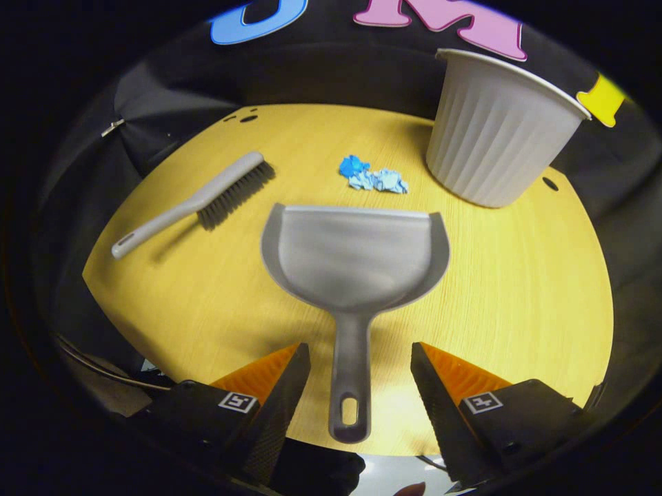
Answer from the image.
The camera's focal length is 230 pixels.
### Does pixel (483,264) sit beyond the 46 centimeters mark from the camera? Return a boolean.
false

### Is pixel (205,157) located more distant from the camera compared to pixel (238,127)? Return a boolean.
false

### Tell me how far into the scene pixel (249,349) sits, measured from the camera. Tell me briefly.
The camera is 19.6 centimeters from pixel (249,349).

### Depth reading at pixel (478,358)? Tell me briefly.
I'd estimate 16.9 centimeters.

### Camera-to-pixel (388,162) range? Tell me briefly.
Roughly 34.8 centimeters.

### Give me the depth of pixel (336,131). Tell me briefly.
41.9 centimeters from the camera.

### How long would a straight line from pixel (238,127) to pixel (205,157) be? Tell me briefly.
That's roughly 16.1 centimeters.

